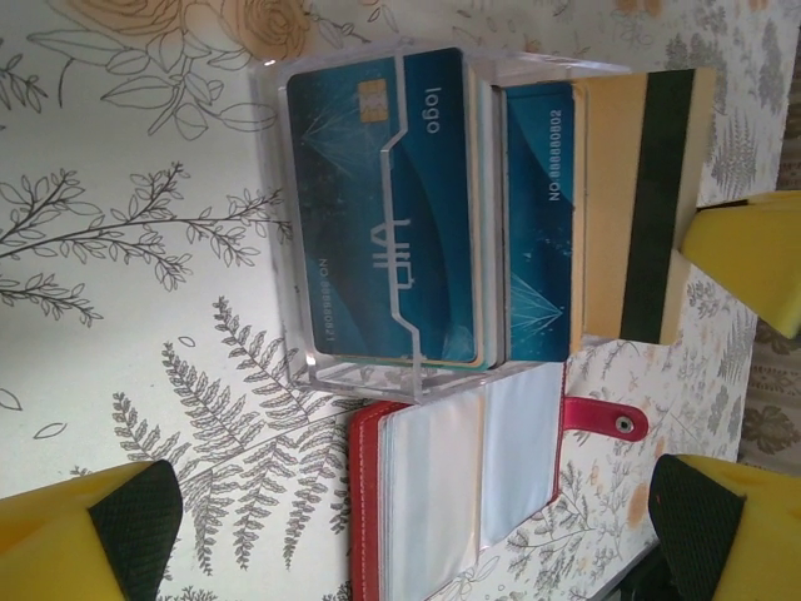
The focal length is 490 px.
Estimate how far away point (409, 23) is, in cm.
18.5
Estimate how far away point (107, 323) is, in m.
0.128
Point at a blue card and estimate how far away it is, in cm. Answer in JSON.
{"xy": [541, 124], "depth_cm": 14.6}
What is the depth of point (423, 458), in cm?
20.5
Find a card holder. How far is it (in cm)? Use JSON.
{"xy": [448, 475], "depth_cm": 21.9}
